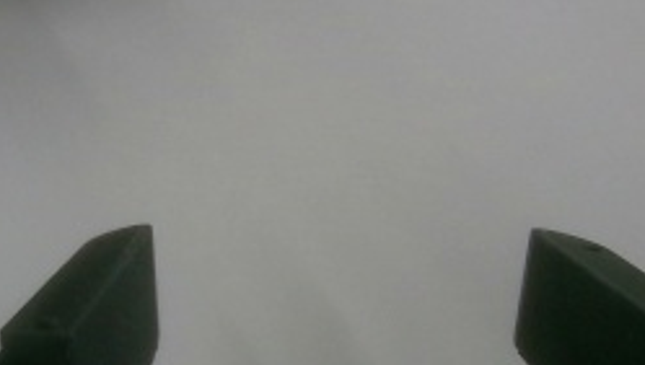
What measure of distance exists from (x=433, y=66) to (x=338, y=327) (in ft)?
0.484

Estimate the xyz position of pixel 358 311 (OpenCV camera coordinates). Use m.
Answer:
(0.012, 0.046, 0.198)

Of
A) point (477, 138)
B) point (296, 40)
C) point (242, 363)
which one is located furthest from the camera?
point (296, 40)

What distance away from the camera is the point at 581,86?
11.15 inches

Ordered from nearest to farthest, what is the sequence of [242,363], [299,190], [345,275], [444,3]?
[242,363], [345,275], [299,190], [444,3]

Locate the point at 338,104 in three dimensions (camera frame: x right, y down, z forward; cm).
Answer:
(0.6, -3.5, 26.1)

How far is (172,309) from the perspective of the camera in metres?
0.192

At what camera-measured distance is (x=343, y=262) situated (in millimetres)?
210

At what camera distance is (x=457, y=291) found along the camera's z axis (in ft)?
0.677

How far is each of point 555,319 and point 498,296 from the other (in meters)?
0.122

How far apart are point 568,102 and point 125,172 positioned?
205mm

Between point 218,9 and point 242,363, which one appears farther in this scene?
point 218,9

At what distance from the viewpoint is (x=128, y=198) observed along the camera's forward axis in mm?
219

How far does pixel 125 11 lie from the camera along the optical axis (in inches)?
11.43

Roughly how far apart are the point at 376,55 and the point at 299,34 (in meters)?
0.041

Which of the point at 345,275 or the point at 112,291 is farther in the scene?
the point at 345,275

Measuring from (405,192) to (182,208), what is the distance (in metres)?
0.090

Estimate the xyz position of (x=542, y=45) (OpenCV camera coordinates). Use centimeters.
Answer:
(11.2, -7.0, 30.1)

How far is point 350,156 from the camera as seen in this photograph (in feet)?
0.795

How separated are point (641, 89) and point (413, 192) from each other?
0.452 ft

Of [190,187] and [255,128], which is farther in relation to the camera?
[255,128]

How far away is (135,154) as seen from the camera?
233 mm

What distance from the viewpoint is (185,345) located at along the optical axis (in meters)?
0.184
